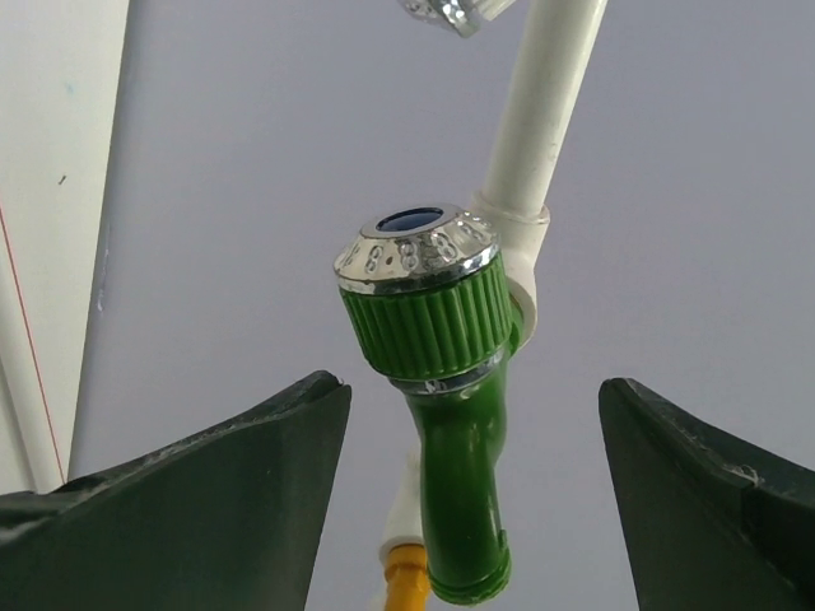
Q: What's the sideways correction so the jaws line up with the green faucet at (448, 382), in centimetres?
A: left: 0.5 centimeters
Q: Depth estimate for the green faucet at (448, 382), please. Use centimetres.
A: 12.5 centimeters
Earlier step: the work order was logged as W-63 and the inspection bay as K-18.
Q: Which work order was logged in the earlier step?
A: The work order logged was W-63.
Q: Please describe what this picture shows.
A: Two dark gripper jaws point toward a green tap-like fitting with a ridged collar and a shiny silver top, with white pipes and a plain greyish wall behind it.
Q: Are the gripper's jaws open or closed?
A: Open
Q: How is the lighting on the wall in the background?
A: Even and fairly soft
